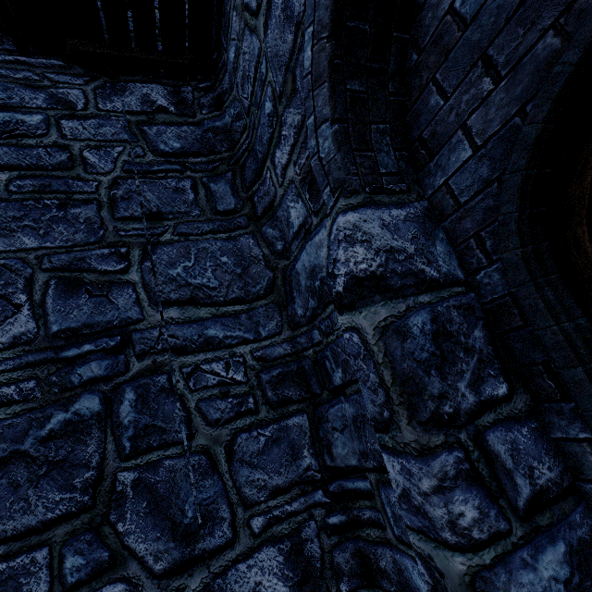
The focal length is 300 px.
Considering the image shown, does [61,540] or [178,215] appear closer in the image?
[61,540]

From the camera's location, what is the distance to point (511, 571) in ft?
3.97

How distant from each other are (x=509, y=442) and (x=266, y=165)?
2.91 meters

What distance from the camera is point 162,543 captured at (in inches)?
83.2

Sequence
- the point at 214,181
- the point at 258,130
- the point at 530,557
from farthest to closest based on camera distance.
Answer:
the point at 214,181, the point at 258,130, the point at 530,557

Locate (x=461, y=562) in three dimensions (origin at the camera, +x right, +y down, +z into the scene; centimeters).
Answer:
(69, 112, 125)

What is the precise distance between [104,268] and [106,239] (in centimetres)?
31

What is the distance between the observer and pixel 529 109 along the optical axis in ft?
4.47

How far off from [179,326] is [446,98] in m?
2.60

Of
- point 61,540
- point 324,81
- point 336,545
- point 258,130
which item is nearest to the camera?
point 324,81

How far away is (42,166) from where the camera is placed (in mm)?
2887

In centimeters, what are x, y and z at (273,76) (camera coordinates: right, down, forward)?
(-19, -189, 254)

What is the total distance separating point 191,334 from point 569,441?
2.66 meters

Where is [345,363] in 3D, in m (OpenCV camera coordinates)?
(0.38, 0.52, 2.29)

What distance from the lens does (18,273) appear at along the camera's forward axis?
8.13 ft

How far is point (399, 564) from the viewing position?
6.93ft

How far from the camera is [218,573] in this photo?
7.04 ft

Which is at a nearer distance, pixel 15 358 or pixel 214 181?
pixel 15 358

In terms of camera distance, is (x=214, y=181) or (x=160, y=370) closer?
(x=160, y=370)

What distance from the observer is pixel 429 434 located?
136 centimetres

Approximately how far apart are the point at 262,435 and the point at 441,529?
62.8 inches

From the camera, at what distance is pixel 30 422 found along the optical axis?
2141mm

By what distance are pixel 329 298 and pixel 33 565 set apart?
2.62 m
